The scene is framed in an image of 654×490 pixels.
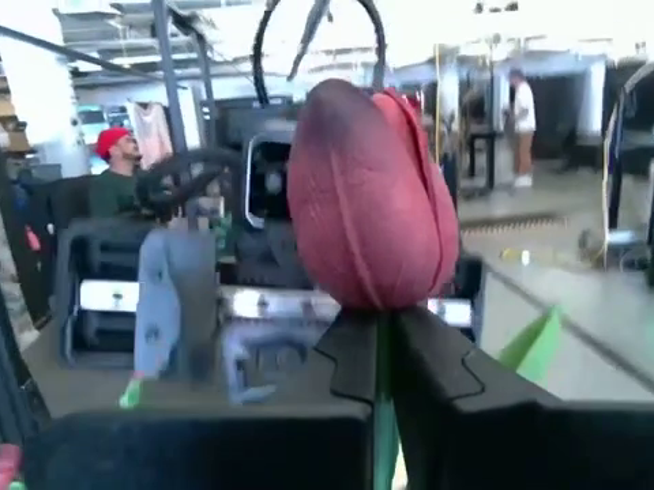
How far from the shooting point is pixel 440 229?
0.314 ft

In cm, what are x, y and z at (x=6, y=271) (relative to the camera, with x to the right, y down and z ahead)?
(-220.6, 18.4, 301.5)

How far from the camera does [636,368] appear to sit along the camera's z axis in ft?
7.604

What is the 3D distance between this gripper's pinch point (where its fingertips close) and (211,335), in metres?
0.088

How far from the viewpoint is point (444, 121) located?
526.7 centimetres

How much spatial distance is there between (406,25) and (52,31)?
3706 millimetres

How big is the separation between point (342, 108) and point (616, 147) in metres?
4.196

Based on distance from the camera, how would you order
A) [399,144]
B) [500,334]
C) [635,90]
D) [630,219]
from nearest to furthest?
1. [399,144]
2. [500,334]
3. [635,90]
4. [630,219]

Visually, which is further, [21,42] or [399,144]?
[21,42]

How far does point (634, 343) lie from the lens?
2.544 metres

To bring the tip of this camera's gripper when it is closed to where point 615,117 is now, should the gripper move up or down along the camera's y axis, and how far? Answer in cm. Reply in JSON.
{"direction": "up", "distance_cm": 103.0}

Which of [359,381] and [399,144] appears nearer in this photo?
[359,381]

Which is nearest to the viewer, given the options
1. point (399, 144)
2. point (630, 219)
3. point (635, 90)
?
point (399, 144)

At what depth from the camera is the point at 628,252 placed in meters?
3.637

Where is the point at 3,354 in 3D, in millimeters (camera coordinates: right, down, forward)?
(-353, 120, 479)

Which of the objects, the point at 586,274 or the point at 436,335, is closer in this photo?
the point at 436,335

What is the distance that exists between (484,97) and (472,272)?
18.055 ft

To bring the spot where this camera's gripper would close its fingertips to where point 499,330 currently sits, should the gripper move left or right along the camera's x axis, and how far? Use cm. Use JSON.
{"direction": "right", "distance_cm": 109.7}

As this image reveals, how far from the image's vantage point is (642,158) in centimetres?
347.4

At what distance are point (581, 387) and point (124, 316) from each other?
2540mm

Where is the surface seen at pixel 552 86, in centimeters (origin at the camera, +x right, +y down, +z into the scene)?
(254.3, -178.8, 492.3)

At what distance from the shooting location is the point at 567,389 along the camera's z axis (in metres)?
2.200

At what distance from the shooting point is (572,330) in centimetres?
276.6

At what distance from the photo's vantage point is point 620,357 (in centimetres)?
242.6

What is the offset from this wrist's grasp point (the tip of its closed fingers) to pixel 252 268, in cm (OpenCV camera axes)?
(-4.4, -0.7, 8.7)

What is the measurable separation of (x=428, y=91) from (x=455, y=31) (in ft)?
2.297

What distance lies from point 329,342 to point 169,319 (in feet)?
0.385
